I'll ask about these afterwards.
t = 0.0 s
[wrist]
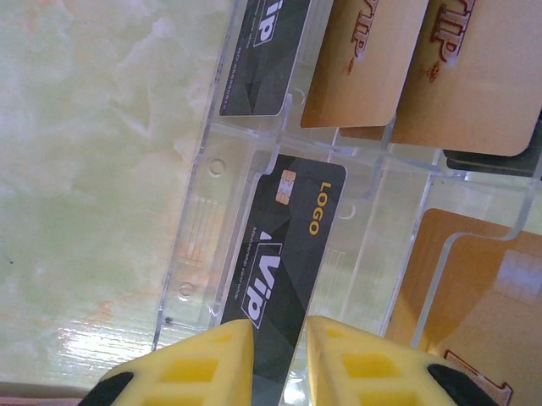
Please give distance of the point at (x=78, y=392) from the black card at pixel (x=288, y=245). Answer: Approximately 0.140 meters.
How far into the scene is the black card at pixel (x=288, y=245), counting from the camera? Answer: The black card at pixel (x=288, y=245) sits about 0.109 meters away.
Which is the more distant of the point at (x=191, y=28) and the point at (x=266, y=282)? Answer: The more distant is the point at (x=191, y=28).
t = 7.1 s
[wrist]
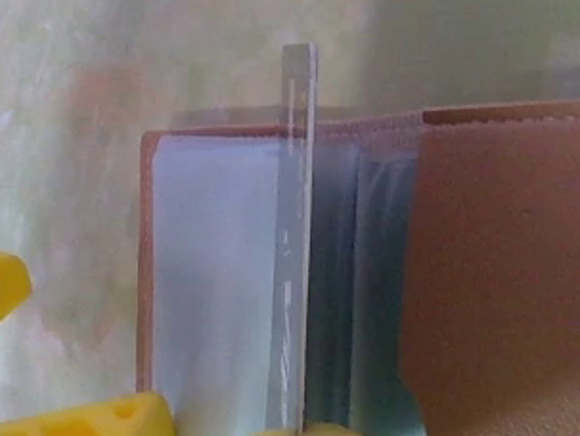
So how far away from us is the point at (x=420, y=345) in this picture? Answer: It's about 0.119 meters away.
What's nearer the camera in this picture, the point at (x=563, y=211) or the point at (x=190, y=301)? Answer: The point at (x=563, y=211) is closest.
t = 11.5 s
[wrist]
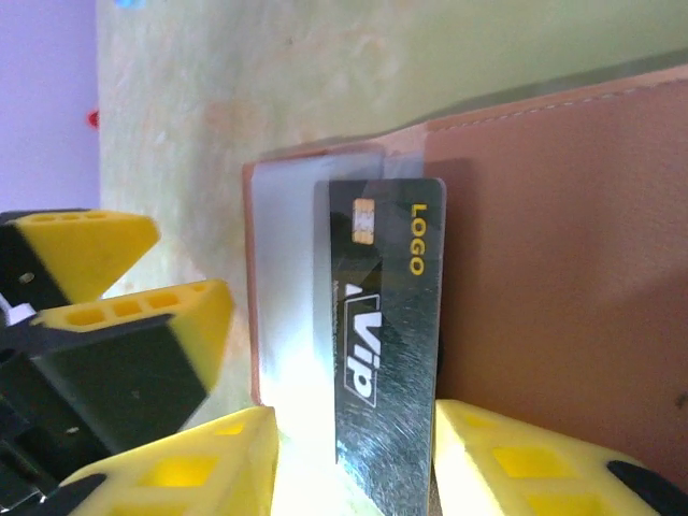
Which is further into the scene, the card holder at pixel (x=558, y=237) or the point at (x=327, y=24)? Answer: The point at (x=327, y=24), I'd say.
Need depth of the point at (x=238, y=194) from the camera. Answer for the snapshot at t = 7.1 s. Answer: 0.159 meters from the camera.
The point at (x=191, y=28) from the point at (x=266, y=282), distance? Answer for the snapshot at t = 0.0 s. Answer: About 0.115 meters apart.
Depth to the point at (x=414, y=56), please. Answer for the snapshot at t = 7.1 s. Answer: Approximately 0.132 meters.
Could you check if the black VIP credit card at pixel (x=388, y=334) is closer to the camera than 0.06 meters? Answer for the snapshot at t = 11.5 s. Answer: nope
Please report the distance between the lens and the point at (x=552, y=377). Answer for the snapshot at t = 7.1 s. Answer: Its depth is about 0.100 meters.
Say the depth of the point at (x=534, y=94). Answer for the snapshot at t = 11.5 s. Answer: Somewhere near 0.083 meters.
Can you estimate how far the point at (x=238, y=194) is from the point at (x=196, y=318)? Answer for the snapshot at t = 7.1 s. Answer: About 0.034 meters apart.
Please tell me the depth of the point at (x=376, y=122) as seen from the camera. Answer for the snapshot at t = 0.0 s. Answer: The camera is 0.090 meters from the point at (x=376, y=122).
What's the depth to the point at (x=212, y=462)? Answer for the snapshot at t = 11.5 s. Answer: Its depth is about 0.070 meters.
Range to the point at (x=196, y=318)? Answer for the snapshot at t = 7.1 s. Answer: Roughly 0.175 meters.
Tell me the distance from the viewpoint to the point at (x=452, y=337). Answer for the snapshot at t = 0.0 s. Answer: Around 0.084 meters.
